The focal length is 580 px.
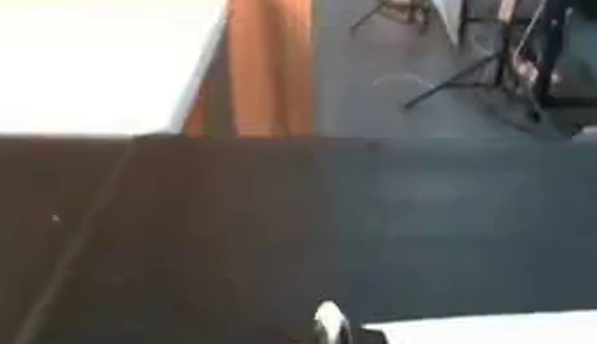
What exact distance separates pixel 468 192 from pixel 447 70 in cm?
249.8

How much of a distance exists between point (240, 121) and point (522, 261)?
0.80 m

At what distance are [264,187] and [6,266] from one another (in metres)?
0.17

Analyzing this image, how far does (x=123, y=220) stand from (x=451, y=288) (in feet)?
0.68

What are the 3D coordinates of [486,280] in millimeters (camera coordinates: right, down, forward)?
(107, 62, 324)

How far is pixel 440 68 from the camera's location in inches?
110.32

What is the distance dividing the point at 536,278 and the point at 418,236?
0.07m

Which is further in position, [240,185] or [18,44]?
[18,44]

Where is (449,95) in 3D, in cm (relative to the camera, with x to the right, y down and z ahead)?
(65.4, -32.9, 250.1)

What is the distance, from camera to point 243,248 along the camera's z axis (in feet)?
1.14

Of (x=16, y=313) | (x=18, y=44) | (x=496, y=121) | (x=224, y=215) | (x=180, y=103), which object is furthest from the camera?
(x=496, y=121)

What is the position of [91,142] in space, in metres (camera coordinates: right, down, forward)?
(-0.163, -0.023, 0.460)

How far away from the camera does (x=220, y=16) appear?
0.78 m

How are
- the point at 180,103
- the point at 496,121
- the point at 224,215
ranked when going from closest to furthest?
the point at 224,215
the point at 180,103
the point at 496,121

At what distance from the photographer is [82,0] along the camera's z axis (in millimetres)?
831

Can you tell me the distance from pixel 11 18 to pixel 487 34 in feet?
9.55

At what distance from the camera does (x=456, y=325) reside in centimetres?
29.4

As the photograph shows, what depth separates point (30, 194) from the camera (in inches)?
15.68

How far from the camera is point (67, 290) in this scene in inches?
12.49

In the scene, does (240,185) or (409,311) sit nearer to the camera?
(409,311)

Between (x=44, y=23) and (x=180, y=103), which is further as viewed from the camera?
(x=44, y=23)

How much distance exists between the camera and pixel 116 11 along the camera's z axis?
787 millimetres

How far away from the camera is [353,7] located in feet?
12.27
